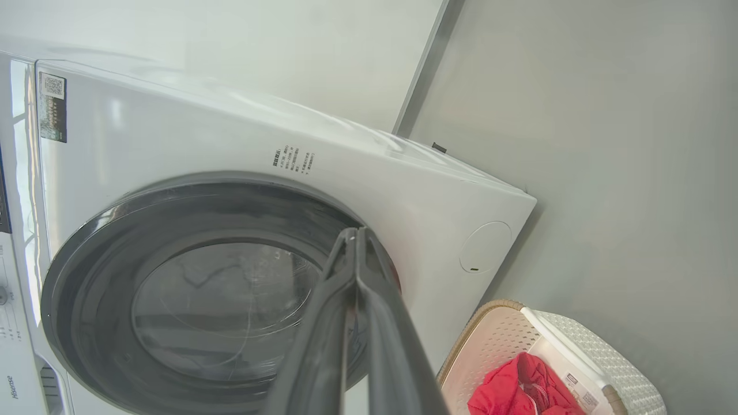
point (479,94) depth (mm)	742
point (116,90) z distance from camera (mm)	281
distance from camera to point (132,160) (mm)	312
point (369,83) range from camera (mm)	889
